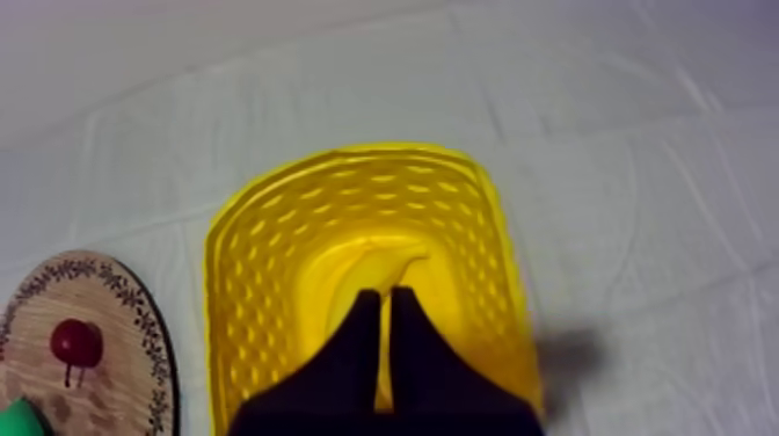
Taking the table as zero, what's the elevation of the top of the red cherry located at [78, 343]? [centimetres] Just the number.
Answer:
4.5
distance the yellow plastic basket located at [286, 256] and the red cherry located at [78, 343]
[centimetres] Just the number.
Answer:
22.3
